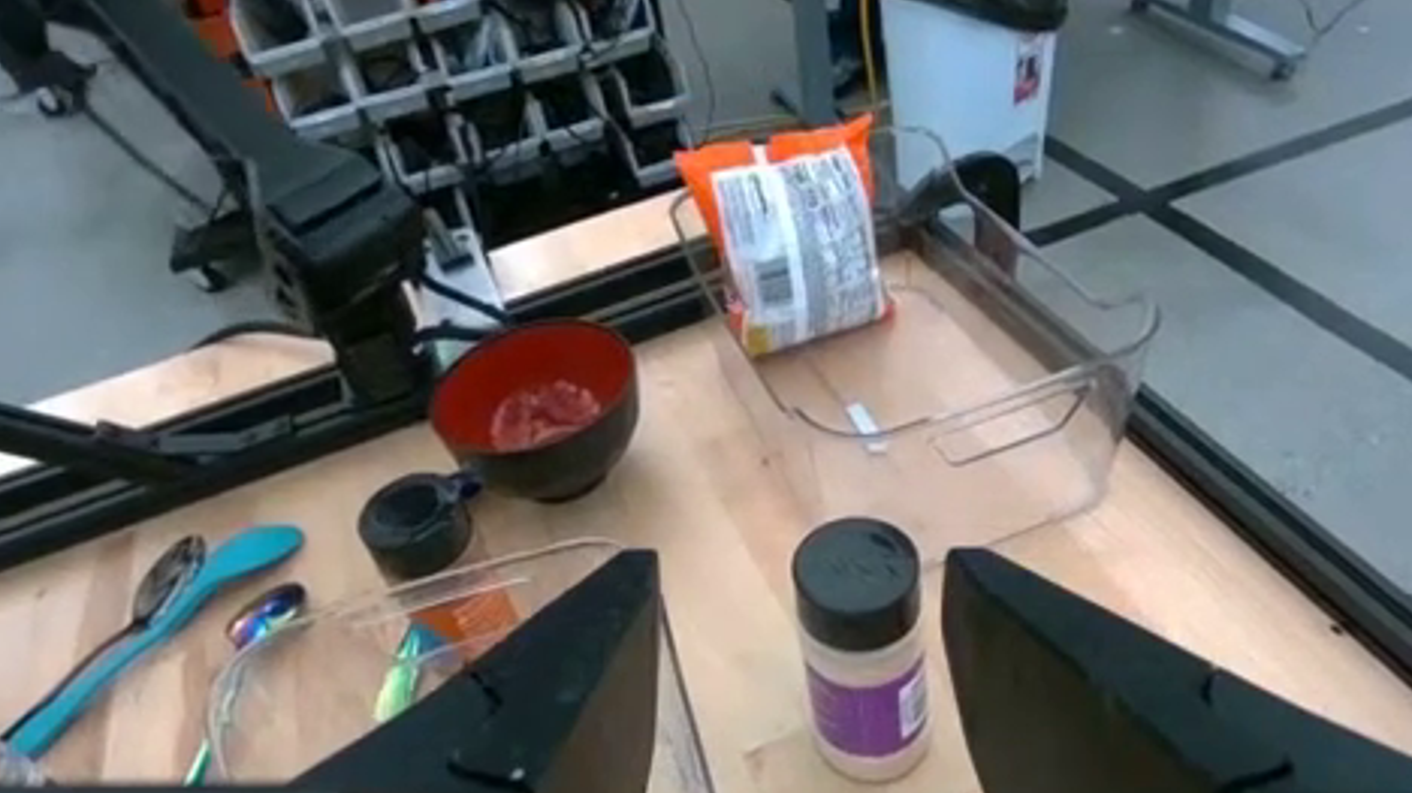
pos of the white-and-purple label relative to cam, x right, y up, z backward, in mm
(62, -112, -363)
